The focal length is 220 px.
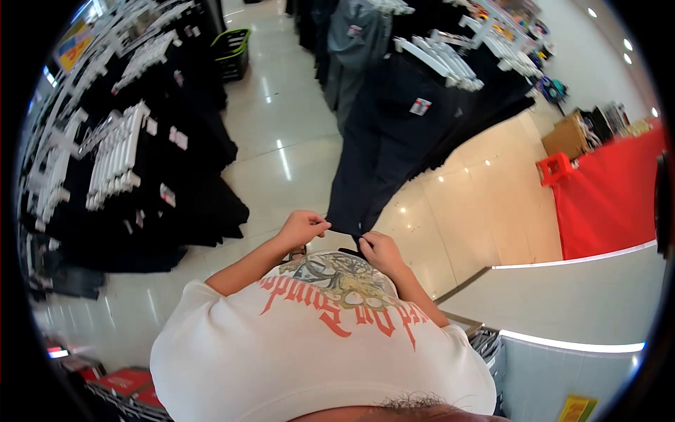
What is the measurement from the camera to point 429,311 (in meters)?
0.426

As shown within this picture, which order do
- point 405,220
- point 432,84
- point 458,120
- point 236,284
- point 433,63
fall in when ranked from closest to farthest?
point 236,284 → point 433,63 → point 432,84 → point 458,120 → point 405,220

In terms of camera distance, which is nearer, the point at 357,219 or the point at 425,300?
the point at 425,300

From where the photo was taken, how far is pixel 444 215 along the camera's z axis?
1.711 metres

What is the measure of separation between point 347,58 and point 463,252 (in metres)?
1.739

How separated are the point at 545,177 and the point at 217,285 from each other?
388.1cm

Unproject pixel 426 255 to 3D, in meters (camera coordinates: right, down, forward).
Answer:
(0.648, 0.387, 1.559)

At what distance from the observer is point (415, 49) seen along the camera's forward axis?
0.567 meters

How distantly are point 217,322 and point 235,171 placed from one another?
1610 millimetres

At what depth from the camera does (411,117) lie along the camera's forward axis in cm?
75.0

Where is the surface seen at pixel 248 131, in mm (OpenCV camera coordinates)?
(-810, -629, 1627)

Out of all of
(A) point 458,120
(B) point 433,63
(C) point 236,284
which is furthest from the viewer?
(A) point 458,120

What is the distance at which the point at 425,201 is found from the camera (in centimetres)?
170.7

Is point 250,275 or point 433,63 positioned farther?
point 433,63

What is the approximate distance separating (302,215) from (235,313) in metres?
0.331

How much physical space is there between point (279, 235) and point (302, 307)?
27.1 cm

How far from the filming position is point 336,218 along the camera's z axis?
639 mm

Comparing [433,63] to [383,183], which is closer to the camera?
[433,63]

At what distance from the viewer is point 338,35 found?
956 mm

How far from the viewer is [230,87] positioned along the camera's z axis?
5.804 feet

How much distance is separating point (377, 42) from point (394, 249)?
3.220ft

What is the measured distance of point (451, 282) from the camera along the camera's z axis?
1.566 m

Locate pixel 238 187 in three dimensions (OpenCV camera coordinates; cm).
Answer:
(-80.0, -14.0, 149.5)
